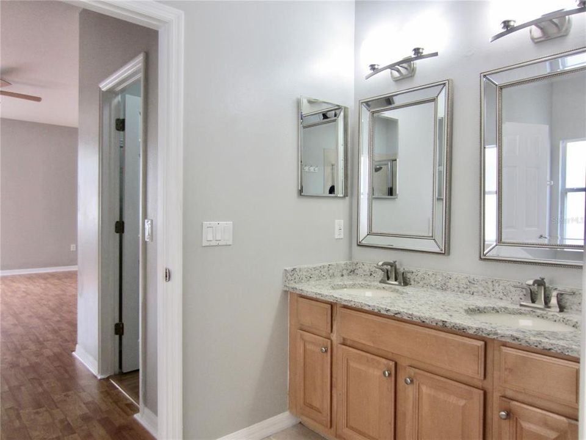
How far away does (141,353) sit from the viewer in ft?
7.55

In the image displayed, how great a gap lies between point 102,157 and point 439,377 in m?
2.59

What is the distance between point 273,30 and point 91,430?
2413mm

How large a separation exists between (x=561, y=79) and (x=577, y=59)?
82 millimetres

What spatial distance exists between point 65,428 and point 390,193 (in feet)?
7.43

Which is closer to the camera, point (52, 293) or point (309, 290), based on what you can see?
point (309, 290)

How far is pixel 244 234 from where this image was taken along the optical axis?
203cm

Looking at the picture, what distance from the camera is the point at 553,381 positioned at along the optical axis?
48.5 inches

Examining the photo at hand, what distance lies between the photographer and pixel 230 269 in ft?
6.51

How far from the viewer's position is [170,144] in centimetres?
176

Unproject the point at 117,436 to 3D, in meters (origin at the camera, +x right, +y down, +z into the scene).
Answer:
(-0.96, 1.18, 2.18)

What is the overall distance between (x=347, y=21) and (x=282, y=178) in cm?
112

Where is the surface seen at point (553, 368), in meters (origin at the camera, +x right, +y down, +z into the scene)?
(0.80, 0.46, 1.23)

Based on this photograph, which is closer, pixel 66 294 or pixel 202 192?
pixel 202 192

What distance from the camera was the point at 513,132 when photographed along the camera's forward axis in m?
1.77

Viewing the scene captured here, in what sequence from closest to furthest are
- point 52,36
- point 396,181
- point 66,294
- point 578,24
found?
point 578,24 < point 396,181 < point 52,36 < point 66,294

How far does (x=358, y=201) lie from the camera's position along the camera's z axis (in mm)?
2482

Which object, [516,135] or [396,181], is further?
[396,181]

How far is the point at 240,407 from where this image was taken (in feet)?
6.67

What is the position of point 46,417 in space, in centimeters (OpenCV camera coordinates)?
(-144, 116, 234)

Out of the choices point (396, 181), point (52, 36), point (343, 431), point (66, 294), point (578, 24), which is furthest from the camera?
point (66, 294)

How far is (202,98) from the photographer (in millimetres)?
1865

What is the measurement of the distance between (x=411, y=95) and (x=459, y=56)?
30 centimetres
